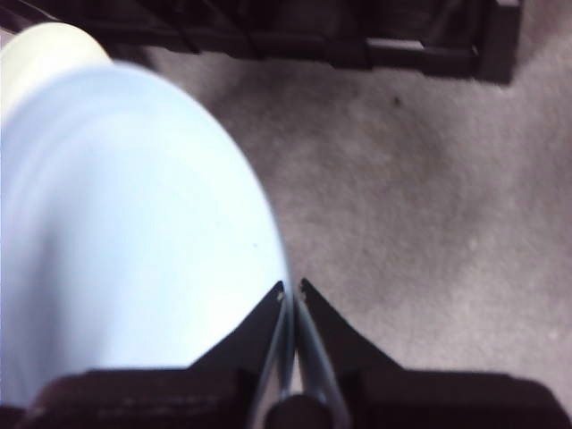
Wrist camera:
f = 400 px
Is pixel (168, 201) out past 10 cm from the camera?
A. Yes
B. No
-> A
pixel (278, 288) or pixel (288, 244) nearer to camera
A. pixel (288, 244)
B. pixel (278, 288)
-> B
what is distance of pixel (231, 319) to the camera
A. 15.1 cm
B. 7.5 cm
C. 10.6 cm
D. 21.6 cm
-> A
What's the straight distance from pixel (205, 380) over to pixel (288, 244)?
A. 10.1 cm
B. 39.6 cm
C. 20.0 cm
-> C
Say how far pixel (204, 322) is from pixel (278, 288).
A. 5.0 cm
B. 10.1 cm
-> A
